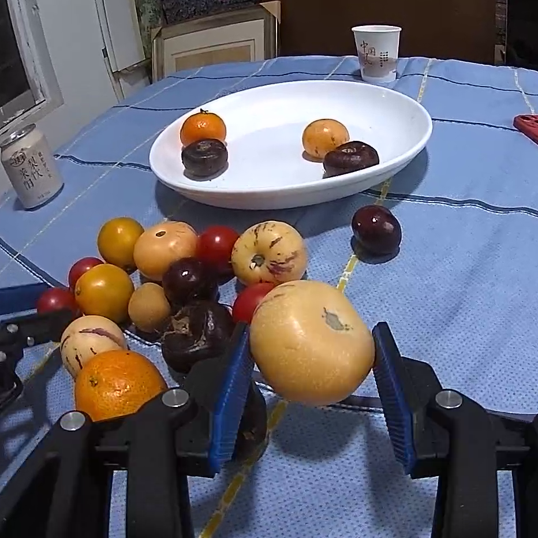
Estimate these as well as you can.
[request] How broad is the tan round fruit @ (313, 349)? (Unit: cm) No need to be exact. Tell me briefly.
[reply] Just about 3 cm.
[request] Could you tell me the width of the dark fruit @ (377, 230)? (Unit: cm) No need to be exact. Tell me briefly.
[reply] 3 cm, roughly.
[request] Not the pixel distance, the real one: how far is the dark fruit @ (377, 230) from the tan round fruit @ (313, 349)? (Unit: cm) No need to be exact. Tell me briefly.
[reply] Around 12 cm, point to point.
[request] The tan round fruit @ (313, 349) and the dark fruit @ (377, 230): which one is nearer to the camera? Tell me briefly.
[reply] It's the tan round fruit.
